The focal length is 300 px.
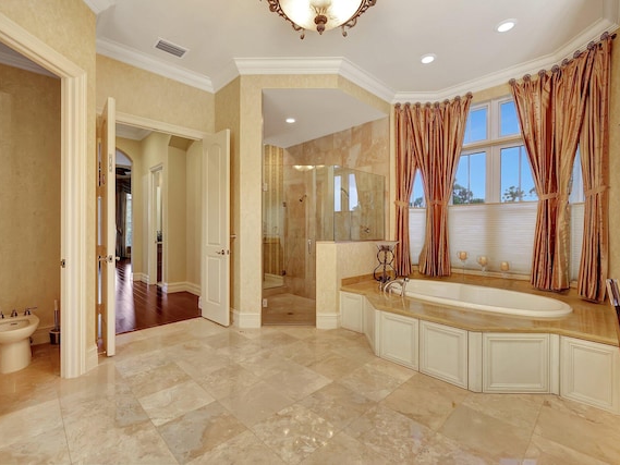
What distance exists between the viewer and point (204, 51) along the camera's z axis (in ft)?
10.1

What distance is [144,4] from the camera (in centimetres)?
244

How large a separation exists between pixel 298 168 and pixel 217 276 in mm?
1814

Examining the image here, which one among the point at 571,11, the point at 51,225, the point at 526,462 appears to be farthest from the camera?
the point at 51,225

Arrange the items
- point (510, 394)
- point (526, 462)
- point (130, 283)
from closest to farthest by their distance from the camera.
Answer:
point (526, 462) → point (510, 394) → point (130, 283)

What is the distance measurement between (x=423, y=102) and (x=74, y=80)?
12.3ft

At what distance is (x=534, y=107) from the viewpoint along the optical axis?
124 inches

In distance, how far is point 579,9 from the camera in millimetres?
2441

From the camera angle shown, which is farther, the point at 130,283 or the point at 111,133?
the point at 130,283

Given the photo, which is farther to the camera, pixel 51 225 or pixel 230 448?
pixel 51 225

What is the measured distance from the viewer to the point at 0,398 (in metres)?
1.94

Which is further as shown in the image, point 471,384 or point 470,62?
point 470,62

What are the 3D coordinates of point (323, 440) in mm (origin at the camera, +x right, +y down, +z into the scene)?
(69, 1107, 1592)

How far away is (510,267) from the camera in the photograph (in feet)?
11.5

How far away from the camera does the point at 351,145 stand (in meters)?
4.56

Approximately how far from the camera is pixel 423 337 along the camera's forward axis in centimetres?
238

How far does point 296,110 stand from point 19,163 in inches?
116

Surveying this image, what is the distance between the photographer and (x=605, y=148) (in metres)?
2.62

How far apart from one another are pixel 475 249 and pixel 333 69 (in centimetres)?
273

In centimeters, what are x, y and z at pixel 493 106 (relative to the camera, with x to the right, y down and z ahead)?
(220, -152, 362)

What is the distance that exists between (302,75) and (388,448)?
338 cm

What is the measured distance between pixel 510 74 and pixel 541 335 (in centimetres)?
286

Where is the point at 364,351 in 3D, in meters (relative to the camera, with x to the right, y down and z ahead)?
(0.50, 1.10, 2.78)
